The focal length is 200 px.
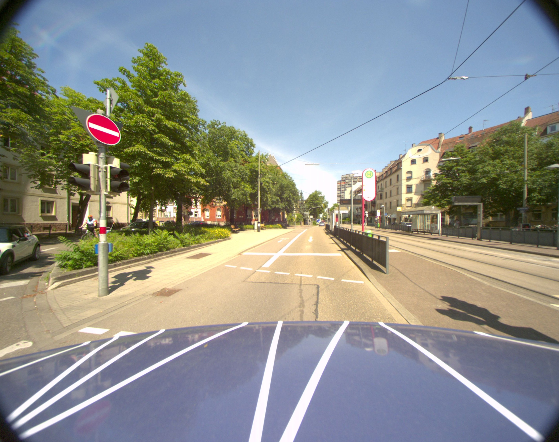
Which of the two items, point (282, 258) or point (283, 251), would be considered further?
point (283, 251)

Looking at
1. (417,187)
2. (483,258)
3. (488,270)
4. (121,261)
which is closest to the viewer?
(121,261)

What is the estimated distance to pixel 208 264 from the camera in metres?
7.93

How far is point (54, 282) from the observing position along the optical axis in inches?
192

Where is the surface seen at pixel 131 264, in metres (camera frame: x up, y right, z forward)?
(-1.43, -5.12, 6.72)

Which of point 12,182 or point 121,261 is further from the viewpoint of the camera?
point 12,182

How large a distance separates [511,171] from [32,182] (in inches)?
2204

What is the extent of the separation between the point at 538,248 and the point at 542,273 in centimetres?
549

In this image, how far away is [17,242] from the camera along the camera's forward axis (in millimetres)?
6760

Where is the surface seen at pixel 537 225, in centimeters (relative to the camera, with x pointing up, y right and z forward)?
(-45, 4320, 3299)

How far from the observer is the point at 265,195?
2955 centimetres

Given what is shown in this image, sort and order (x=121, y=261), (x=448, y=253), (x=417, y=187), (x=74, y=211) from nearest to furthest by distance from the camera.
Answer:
(x=121, y=261) < (x=448, y=253) < (x=74, y=211) < (x=417, y=187)

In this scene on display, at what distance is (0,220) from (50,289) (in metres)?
23.3

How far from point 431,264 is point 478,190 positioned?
22.5m

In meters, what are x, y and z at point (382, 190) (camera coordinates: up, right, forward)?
(10.64, 33.16, 63.75)

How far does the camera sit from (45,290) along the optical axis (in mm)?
4622

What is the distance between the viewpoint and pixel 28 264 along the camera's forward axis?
24.6 feet

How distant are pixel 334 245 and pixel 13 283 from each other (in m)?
14.3

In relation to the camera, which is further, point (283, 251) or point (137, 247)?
point (283, 251)

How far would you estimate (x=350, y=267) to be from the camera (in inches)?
302

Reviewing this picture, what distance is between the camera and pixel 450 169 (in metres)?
30.4

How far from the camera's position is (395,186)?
54952mm

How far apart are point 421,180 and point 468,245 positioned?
40515mm
